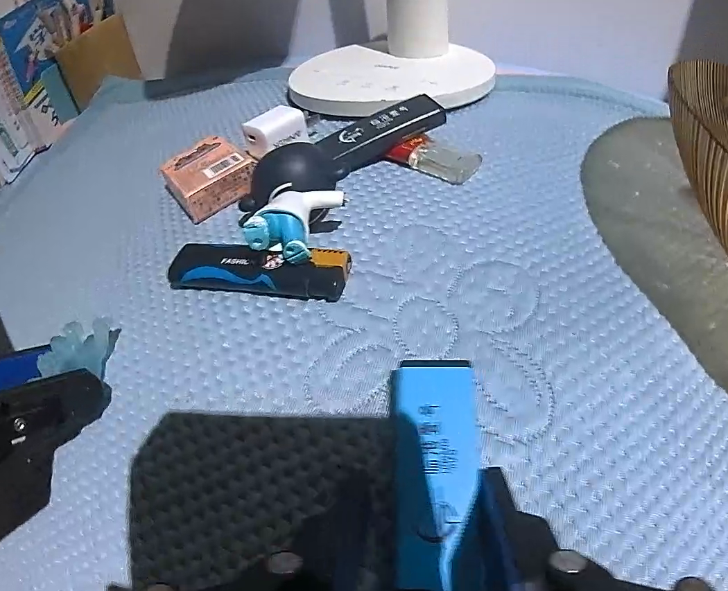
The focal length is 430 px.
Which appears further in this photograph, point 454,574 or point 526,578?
point 454,574

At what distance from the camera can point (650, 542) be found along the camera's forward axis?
0.307 ft

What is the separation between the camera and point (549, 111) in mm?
262

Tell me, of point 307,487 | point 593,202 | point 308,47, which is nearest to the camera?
point 307,487

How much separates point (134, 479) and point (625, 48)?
0.464m

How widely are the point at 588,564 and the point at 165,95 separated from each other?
1.597 feet

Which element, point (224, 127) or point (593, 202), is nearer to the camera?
point (593, 202)

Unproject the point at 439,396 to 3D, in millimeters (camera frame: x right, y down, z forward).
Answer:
(23, 30, 125)

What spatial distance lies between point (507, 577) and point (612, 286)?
0.135m

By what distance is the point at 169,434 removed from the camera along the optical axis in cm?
14.3

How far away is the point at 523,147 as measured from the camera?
234mm

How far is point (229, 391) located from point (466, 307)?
9.5 cm

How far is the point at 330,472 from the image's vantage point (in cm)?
12.7

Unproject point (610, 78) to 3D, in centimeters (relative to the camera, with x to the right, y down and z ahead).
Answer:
(22.0, -22.0, 32.2)

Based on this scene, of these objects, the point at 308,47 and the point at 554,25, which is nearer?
the point at 554,25

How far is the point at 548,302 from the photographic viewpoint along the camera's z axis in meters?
0.158

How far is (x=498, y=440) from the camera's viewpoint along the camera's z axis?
0.126 meters

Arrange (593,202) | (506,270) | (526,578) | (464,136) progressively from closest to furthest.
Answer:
(526,578) < (506,270) < (593,202) < (464,136)

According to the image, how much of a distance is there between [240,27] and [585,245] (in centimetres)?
44.5

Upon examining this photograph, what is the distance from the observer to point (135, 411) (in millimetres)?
151

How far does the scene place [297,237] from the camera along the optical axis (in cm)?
16.7

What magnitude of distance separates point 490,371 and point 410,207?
96 millimetres

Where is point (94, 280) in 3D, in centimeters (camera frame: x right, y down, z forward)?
(-15.4, -1.5, 21.0)
